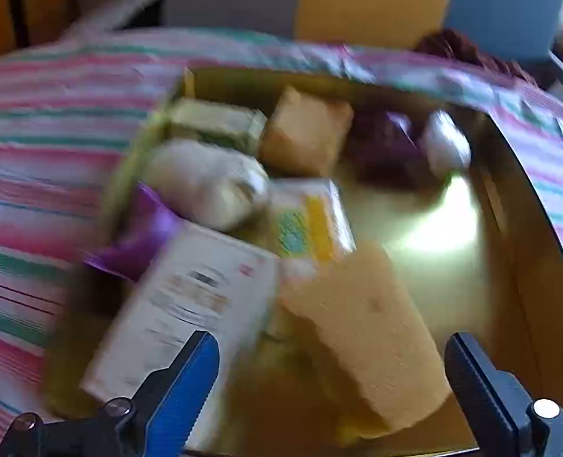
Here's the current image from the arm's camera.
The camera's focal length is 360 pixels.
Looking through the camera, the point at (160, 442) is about 2.7 inches away.
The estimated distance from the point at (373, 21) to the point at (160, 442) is 37.9 inches.
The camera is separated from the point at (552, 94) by 42.0 inches.
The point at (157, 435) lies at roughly 2.7 inches from the camera.
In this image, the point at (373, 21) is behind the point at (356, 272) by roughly 25.3 inches.
